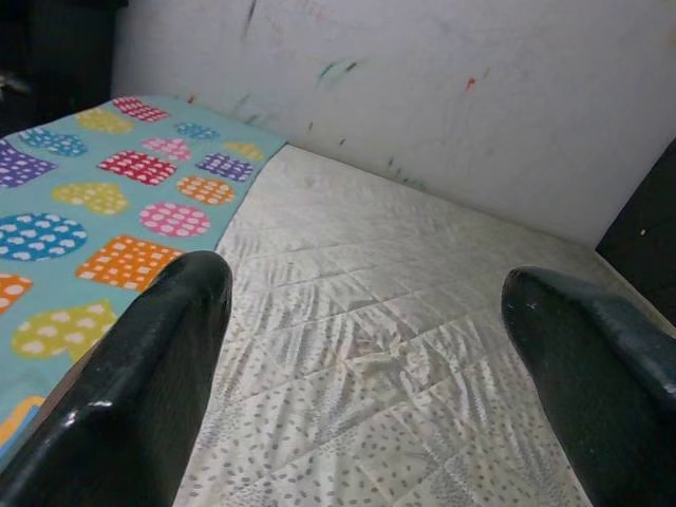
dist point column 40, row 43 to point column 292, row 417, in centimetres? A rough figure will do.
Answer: The distance is about 108 cm.
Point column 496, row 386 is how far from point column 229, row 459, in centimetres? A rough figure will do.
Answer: ~45 cm
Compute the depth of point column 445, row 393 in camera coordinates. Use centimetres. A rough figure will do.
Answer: I'd say 64 cm.
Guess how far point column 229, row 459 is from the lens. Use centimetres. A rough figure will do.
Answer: Roughly 44 cm.
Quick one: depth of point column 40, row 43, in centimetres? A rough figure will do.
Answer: Estimated at 101 cm.
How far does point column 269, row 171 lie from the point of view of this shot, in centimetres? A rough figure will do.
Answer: Depth: 115 cm.
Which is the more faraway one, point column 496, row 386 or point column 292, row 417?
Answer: The more distant is point column 496, row 386.
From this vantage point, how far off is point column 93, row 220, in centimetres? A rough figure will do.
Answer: The camera is 71 cm from point column 93, row 220.
